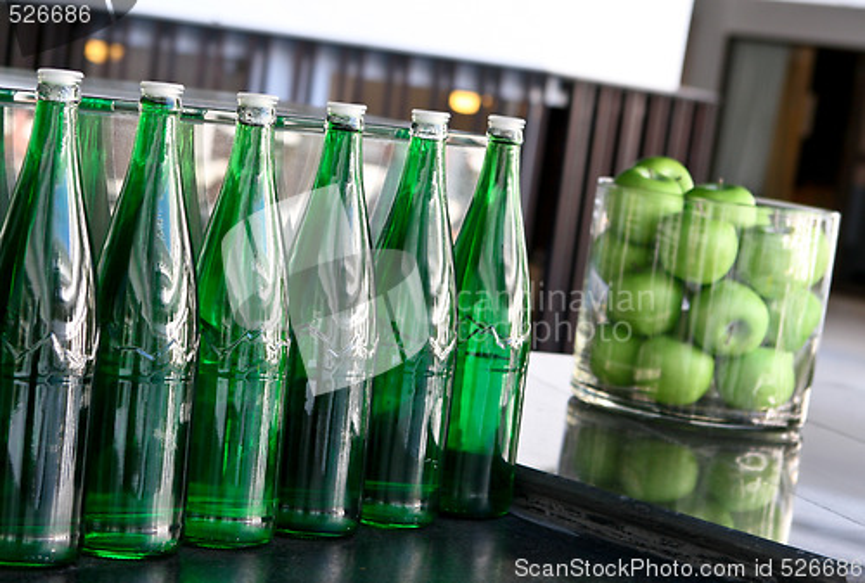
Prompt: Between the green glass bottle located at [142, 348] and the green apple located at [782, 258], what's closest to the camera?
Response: The green glass bottle.

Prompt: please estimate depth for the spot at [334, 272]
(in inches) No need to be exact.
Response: Roughly 46 inches.

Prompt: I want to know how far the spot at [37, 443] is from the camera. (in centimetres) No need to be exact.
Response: Roughly 105 centimetres.

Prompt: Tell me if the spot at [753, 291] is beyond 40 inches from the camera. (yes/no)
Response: Yes.

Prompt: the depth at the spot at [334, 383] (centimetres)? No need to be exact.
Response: Roughly 117 centimetres.

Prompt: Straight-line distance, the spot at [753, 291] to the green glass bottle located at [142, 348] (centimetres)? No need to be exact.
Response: Roughly 66 centimetres.

